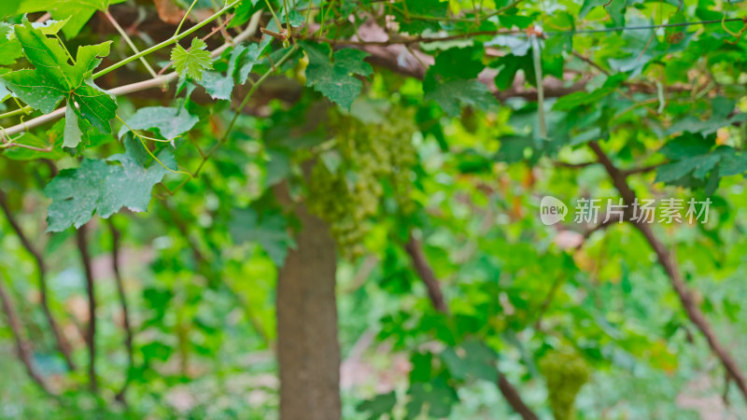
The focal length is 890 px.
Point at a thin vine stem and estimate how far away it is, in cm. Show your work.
Position in the image: (129, 41)
Endpoints: (105, 10), (155, 76)
Apparent span = sqrt((155 - 105)**2 + (76 - 10)**2) = 83 px
Physical span ~ 7.3 cm
Distance from the camera = focal length * physical span / apparent span = 890 * 7.3 / 83 = 78.3 cm
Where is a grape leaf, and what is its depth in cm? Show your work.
Position in the image: (104, 187)
Endpoints: (48, 210), (173, 159)
Apparent span = sqrt((173 - 48)**2 + (210 - 159)**2) = 135 px
Physical span ~ 11.7 cm
Distance from the camera = focal length * physical span / apparent span = 890 * 11.7 / 135 = 77.1 cm
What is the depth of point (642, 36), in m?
0.896
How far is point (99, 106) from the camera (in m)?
0.720
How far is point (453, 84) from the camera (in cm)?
87.8
